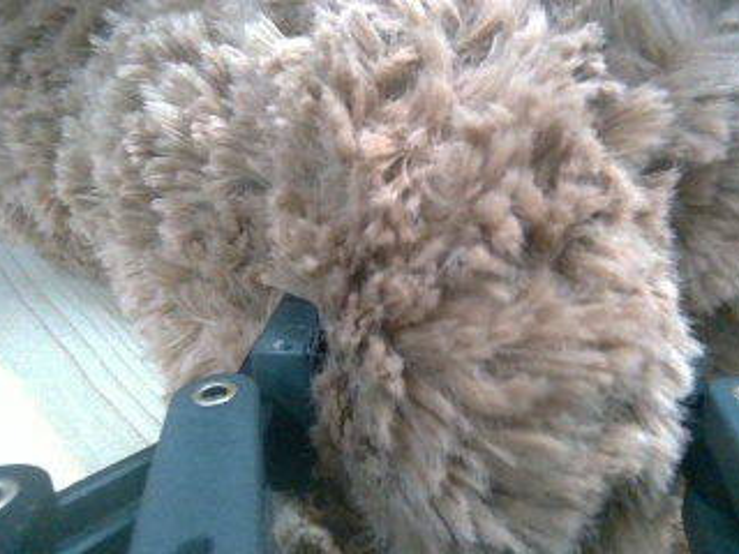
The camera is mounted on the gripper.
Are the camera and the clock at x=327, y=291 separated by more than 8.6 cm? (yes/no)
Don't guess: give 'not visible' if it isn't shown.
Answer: not visible
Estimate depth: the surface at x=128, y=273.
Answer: Roughly 10.9 cm from the viewpoint.
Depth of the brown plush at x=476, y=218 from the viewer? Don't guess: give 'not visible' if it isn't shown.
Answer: Roughly 6.7 cm.
